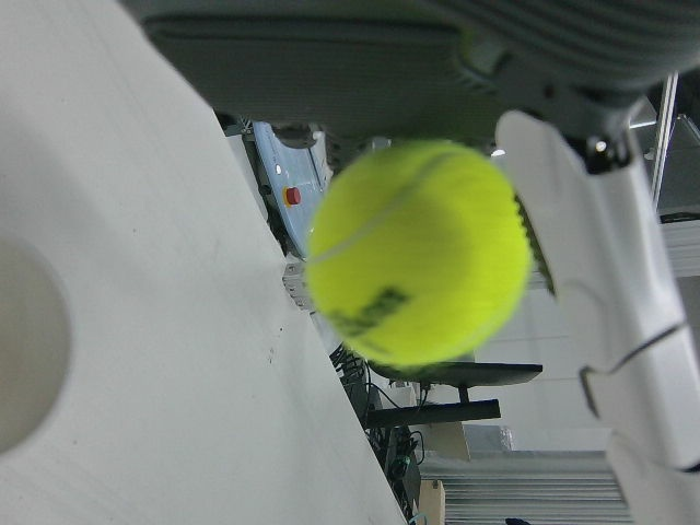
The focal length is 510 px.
Query: Give a pixel on the ball, and its distance along the optical axis in cm. Don't guess: give 'can't see it' if it isn't shown.
Result: x=416, y=253, 18 cm
Query: Checking: how far is point x=131, y=91 from my camera right now? Roughly is fine. Use a full sentence.
Result: From the viewpoint of this photo, point x=131, y=91 is 43 cm away.
